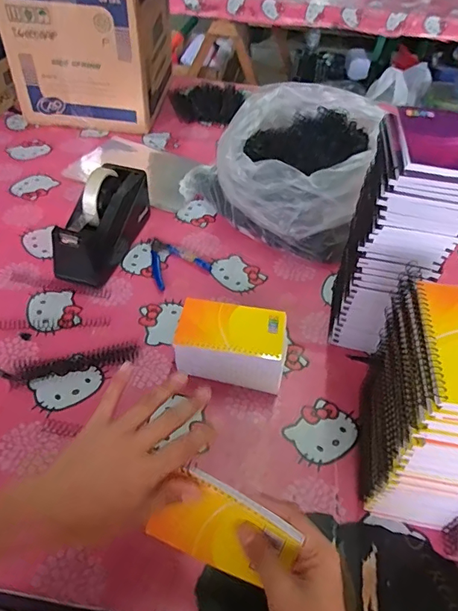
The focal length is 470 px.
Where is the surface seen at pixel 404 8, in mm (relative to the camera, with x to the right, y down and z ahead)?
(786, -1329, 2085)

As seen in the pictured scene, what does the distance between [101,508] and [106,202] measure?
1.559ft

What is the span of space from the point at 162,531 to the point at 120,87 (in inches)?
35.46

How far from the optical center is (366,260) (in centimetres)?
53.5

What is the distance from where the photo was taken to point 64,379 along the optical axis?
1.931 ft

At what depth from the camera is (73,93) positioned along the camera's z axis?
1.016 m

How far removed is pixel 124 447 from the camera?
0.386m

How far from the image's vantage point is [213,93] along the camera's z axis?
1.176 meters

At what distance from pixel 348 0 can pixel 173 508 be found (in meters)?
2.372

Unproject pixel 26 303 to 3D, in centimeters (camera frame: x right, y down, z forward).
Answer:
(-29.2, -0.3, 67.4)

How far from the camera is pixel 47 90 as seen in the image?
3.328 ft

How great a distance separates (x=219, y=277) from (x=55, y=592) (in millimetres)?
458

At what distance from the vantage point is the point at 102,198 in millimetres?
703

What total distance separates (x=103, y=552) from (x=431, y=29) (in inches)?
88.34

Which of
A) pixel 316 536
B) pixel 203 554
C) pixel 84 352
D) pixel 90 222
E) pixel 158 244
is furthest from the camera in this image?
pixel 158 244

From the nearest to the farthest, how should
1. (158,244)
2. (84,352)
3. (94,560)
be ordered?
1. (94,560)
2. (84,352)
3. (158,244)

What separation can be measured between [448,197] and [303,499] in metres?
0.343

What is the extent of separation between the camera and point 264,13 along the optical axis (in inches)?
79.34

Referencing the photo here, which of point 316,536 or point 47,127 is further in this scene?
point 47,127

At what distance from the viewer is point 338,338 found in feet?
2.099

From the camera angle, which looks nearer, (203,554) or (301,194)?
(203,554)

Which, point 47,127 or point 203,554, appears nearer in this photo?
point 203,554

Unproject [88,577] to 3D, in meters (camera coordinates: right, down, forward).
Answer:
(-0.131, 0.255, 0.438)
